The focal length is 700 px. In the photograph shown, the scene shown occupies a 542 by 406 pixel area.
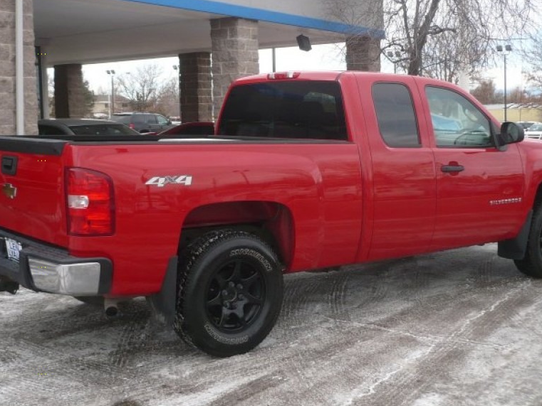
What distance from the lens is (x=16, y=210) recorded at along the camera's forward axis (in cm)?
451

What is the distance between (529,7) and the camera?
49.3 ft

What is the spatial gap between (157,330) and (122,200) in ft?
5.34

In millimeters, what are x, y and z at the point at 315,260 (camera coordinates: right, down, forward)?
(325, 418, 5105)

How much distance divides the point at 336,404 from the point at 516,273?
3.96 metres

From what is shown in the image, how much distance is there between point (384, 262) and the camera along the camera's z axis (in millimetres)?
7740

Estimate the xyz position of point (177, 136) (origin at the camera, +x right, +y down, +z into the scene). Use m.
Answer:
(-0.81, -0.58, 6.07)

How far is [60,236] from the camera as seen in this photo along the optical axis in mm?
4066

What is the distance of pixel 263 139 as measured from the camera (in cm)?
507

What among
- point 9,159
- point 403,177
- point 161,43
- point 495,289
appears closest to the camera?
point 9,159

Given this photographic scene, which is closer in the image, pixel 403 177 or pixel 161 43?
pixel 403 177

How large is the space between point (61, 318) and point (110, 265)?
6.20 feet

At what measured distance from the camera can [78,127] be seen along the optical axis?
11.3 m

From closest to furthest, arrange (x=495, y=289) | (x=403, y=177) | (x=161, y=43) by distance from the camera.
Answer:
(x=403, y=177)
(x=495, y=289)
(x=161, y=43)

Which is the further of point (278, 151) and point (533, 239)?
point (533, 239)

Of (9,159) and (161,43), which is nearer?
(9,159)

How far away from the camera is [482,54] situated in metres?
15.7

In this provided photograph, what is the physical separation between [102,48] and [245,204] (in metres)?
16.6

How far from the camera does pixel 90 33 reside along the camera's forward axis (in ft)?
54.1

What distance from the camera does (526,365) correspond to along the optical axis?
4.60m

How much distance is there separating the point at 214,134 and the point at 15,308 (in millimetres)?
2347

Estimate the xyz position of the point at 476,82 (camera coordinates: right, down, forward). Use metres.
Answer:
(6.80, -4.00, 23.15)

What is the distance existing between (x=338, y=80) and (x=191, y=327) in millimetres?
2267
